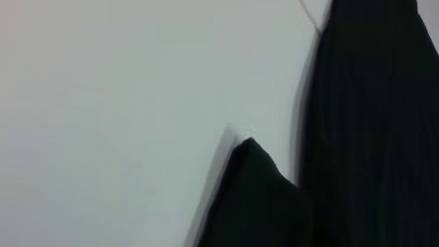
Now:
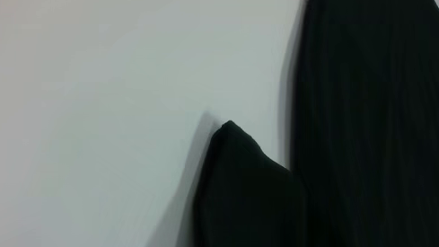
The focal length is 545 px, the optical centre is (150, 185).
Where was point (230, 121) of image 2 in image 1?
[250, 138]
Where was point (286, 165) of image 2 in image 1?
[296, 183]
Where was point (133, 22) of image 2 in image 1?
[171, 39]
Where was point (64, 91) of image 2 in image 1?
[111, 94]
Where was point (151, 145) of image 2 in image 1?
[180, 151]
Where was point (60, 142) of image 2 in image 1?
[105, 140]
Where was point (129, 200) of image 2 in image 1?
[160, 199]
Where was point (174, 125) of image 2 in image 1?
[201, 136]
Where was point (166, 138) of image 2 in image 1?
[193, 147]
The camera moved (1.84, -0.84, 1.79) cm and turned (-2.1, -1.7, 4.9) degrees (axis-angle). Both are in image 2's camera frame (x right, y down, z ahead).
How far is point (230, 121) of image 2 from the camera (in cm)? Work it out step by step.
Match in image 1: (250, 138)
Lens distortion: small
Corrected for the turn = (250, 138) rotated by (2.1, 1.7, -4.9) degrees = (262, 108)
Disparity in x = 262 - 230 = 32 px
Pixels from centre = 262 - 150 = 112 px
Depth = (focal length · move right - pixels from centre · move ahead) / disparity = (545 · 1.84 - 112 · 1.79) / 32 = (1002.8 - 200.48) / 32 = 802.32 / 32 = 25.1 cm
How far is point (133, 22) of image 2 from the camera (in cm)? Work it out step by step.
Match in image 1: (171, 39)
Lens distortion: small
Corrected for the turn = (171, 39) rotated by (2.1, 1.7, -4.9) degrees = (174, 15)
Disparity in x = 174 - 133 = 41 px
Pixels from centre = 174 - 150 = 24 px
Depth = (focal length · move right - pixels from centre · move ahead) / disparity = (545 · 1.84 - 24 · 1.79) / 41 = (1002.8 - 42.96) / 41 = 959.84 / 41 = 23.4 cm
